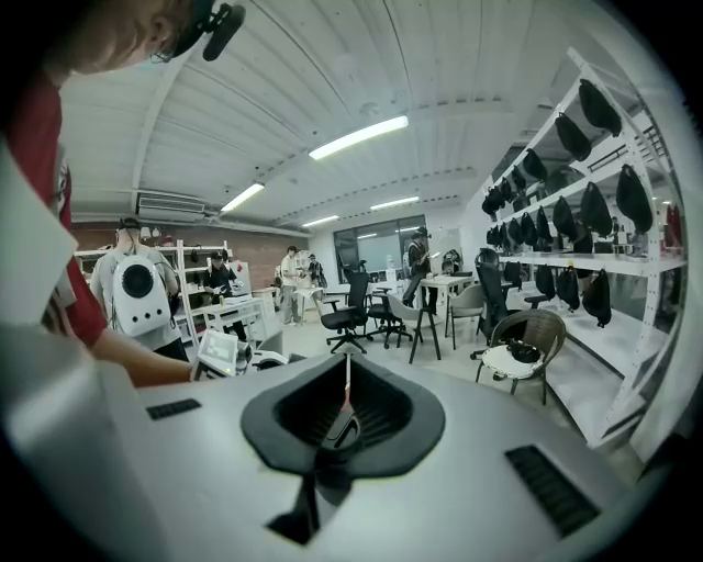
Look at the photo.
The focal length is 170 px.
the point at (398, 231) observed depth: 4.58 m.
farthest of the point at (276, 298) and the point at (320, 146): The point at (276, 298).
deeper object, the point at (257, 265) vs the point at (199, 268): The point at (257, 265).
